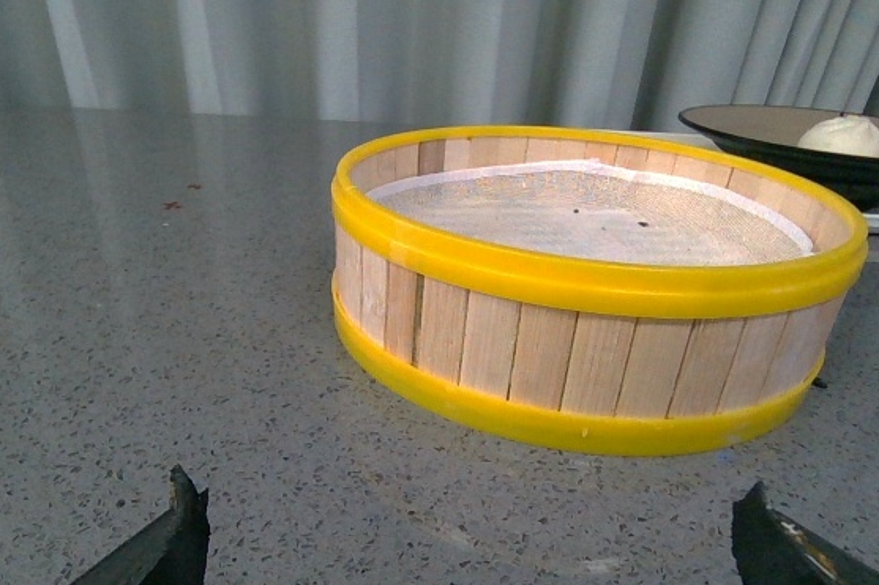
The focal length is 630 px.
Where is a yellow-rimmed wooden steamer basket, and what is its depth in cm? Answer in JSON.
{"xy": [537, 347], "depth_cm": 19.9}
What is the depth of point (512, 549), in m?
0.178
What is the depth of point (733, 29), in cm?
65.4
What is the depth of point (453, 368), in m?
0.217
